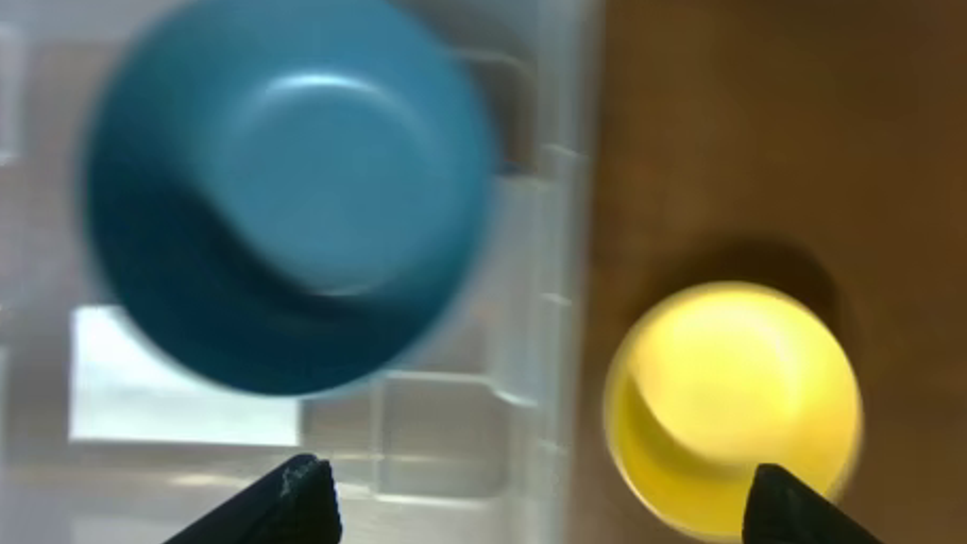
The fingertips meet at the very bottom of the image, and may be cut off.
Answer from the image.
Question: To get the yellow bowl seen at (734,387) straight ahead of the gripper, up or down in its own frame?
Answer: You'd move down.

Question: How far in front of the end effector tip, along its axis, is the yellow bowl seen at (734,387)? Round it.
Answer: The yellow bowl seen at (734,387): 24 centimeters.

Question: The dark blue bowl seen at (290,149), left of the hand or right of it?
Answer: Left for the dark blue bowl seen at (290,149).

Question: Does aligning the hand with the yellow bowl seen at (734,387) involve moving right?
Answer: yes

